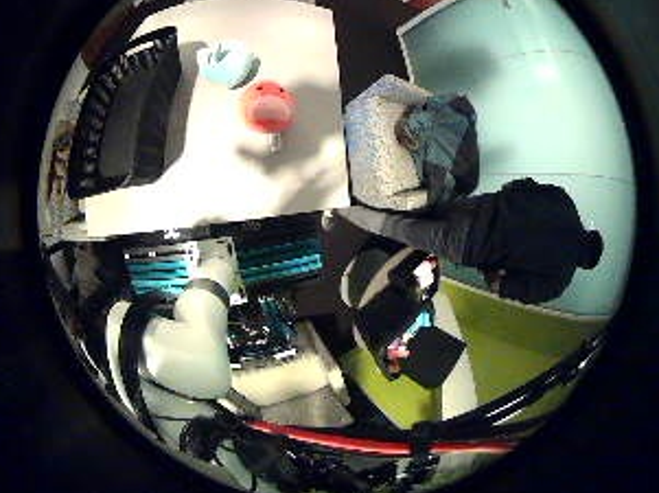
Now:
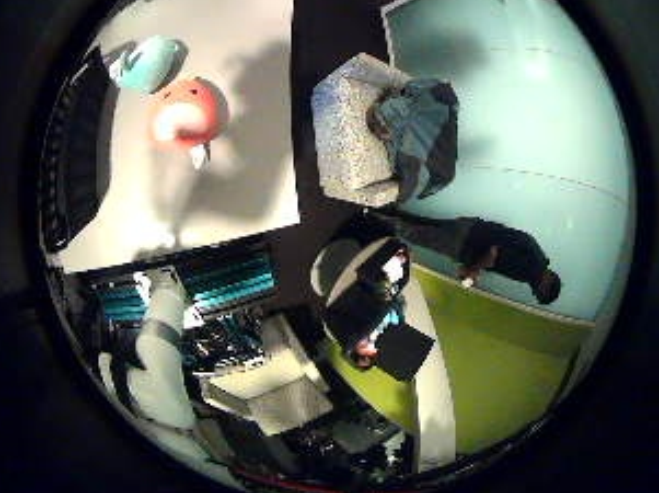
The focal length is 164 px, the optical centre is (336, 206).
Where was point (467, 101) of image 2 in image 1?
[482, 110]
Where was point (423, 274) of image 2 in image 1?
[451, 289]
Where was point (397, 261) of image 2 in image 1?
[427, 266]
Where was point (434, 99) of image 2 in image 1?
[454, 112]
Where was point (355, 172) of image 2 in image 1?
[386, 180]
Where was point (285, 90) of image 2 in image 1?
[338, 100]
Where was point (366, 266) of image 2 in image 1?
[398, 270]
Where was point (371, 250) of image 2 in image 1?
[401, 256]
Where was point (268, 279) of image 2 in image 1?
[317, 260]
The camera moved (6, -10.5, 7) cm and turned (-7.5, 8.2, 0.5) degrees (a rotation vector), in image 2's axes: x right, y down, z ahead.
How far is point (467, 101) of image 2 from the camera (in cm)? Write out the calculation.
Match in image 1: (482, 110)
Lens distortion: too large to triangulate
Depth ≈ 112.3 cm
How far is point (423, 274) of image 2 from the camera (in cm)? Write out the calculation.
Match in image 1: (451, 289)
Lens distortion: too large to triangulate
Depth ≈ 170.0 cm
